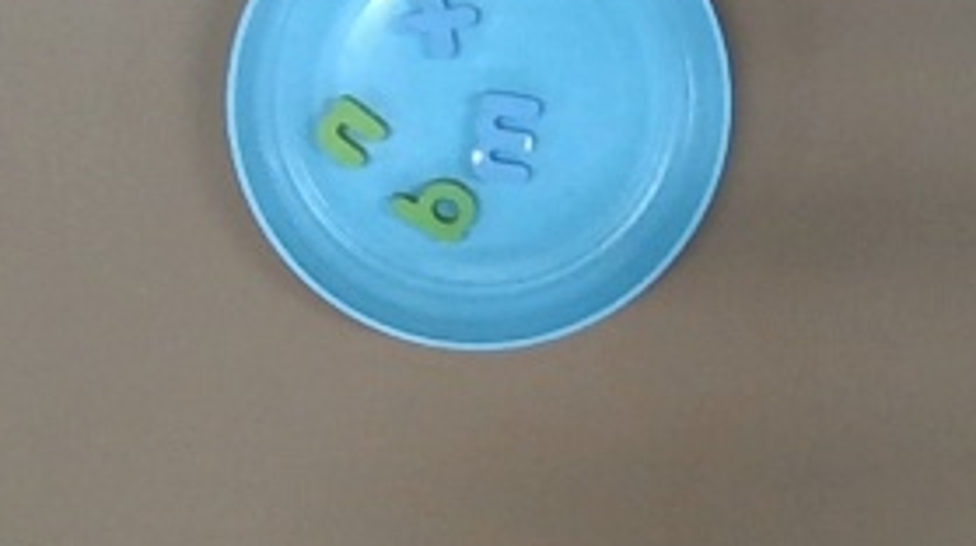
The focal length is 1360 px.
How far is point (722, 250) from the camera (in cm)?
58.3
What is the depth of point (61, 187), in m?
0.560
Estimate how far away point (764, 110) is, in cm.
57.3
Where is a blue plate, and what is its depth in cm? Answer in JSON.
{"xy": [481, 96], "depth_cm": 55.9}
